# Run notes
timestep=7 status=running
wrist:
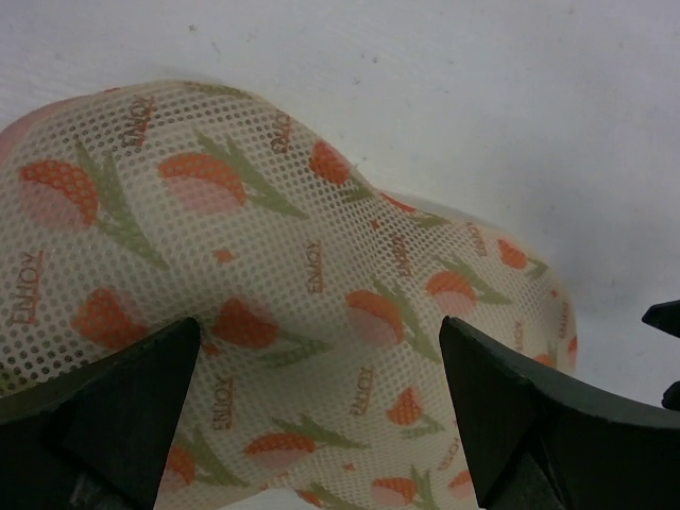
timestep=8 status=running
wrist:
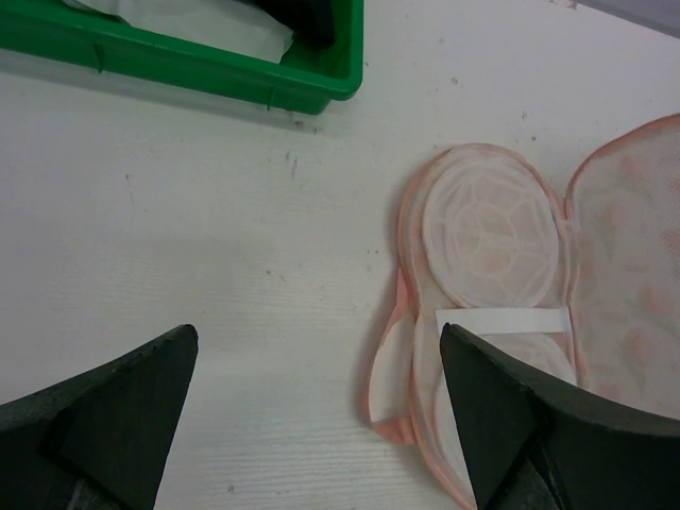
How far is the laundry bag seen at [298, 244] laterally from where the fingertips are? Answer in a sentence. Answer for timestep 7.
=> The left-right offset of the laundry bag seen at [298, 244] with respect to the end effector is 10 millimetres to the left.
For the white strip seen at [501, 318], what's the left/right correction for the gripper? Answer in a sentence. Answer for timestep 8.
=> The lateral offset of the white strip seen at [501, 318] from the gripper fingertips is 151 millimetres to the right.
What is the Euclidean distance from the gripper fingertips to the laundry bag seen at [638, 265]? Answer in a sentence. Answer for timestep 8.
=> The laundry bag seen at [638, 265] is located 349 millimetres from the end effector's fingertips.
